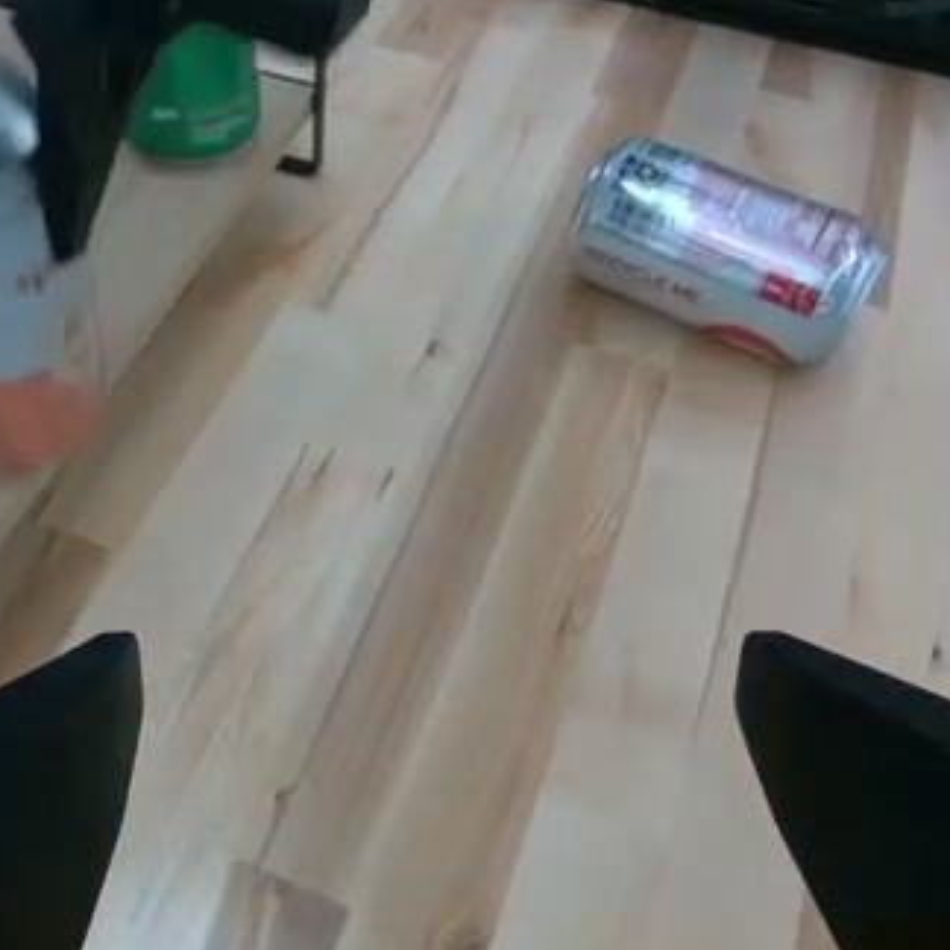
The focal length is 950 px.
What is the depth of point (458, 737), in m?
0.328
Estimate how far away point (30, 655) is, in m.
0.338
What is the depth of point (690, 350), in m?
0.429
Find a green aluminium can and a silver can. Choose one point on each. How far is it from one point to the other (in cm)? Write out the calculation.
Green aluminium can: at (200, 101), depth ≈ 39.2 cm
Silver can: at (740, 256), depth ≈ 39.0 cm
Gap across the image ≈ 23.2 cm
Depth gap = 39.2 - 39.0 = 0.2 cm
Straight-line distance = sqrt(gap across the image^2 + depth gap^2) = sqrt(23.2^2 + 0.2^2) = 23.2 cm
